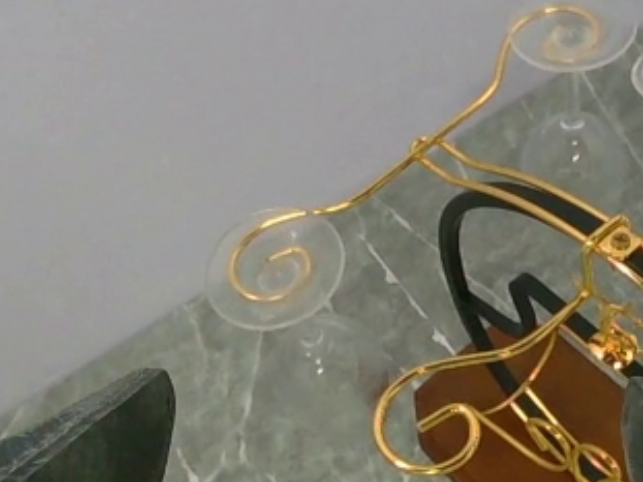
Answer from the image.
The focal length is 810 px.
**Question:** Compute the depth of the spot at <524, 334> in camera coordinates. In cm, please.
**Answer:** Approx. 46.0 centimetres.

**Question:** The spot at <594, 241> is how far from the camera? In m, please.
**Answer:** Approx. 0.330 metres.

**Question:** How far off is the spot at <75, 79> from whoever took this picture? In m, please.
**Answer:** Approx. 0.533 metres.

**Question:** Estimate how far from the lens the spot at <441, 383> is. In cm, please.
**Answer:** Approx. 60.9 centimetres.

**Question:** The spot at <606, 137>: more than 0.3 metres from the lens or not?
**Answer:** Yes.

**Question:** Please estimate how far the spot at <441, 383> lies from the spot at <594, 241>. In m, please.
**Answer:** Approx. 0.300 metres.

